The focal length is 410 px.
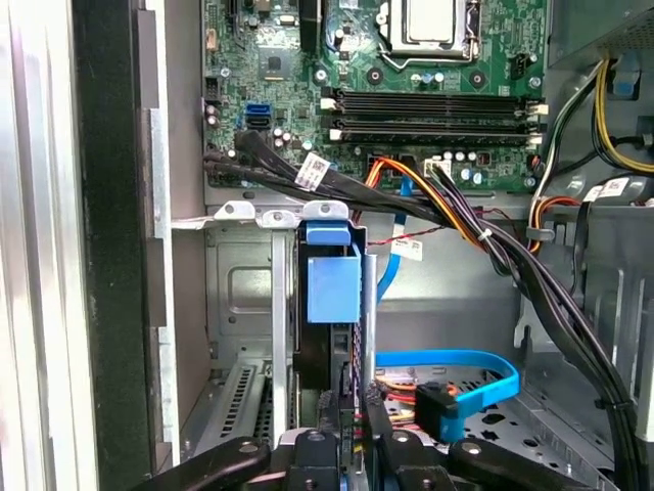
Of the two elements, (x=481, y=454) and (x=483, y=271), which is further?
(x=483, y=271)

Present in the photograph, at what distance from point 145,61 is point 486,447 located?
15.5cm

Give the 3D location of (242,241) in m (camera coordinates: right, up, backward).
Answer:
(-0.063, 0.007, -0.308)

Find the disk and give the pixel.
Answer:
(332, 288)

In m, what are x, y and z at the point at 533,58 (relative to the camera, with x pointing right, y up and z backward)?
(0.146, 0.135, -0.281)

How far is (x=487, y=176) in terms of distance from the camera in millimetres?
298

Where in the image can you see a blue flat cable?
[485,360]

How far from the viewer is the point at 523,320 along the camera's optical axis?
0.27m

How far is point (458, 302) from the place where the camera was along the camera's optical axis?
12.86 inches

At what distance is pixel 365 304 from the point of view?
169 mm

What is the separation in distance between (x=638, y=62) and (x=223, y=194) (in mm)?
313

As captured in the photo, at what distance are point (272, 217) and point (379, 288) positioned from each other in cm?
12.1

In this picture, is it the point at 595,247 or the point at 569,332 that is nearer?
the point at 569,332

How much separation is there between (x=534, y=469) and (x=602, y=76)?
29.3cm

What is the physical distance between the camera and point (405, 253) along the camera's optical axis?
259mm

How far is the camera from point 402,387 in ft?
0.95

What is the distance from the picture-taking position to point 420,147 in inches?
11.29

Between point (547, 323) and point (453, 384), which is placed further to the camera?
point (453, 384)

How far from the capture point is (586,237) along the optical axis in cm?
24.1
